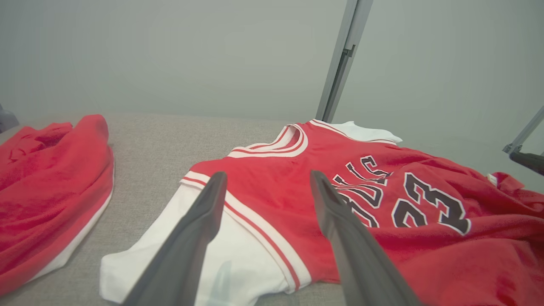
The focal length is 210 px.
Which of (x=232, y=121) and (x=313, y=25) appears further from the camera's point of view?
(x=313, y=25)

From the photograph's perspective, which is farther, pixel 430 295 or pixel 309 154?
pixel 309 154

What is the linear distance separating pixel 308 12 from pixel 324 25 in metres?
0.06

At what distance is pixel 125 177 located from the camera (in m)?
0.22

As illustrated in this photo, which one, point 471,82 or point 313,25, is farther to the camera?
point 471,82

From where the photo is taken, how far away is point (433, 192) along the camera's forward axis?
0.24m

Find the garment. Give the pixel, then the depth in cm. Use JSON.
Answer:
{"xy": [335, 144], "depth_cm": 32.4}

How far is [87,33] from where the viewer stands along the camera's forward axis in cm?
48.6

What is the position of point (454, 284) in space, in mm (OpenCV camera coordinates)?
(147, 100, 160)

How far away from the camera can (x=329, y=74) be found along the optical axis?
65.8 centimetres

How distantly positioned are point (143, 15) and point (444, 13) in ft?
2.74

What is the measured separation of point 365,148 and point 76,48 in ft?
2.34

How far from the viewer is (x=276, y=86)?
64.8 cm

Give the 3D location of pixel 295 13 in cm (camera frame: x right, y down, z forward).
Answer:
(5.9, -39.2, 54.6)

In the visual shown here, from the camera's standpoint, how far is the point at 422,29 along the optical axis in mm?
611

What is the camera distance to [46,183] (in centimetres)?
16.0

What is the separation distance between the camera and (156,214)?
0.19 meters

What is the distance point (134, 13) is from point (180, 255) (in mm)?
649
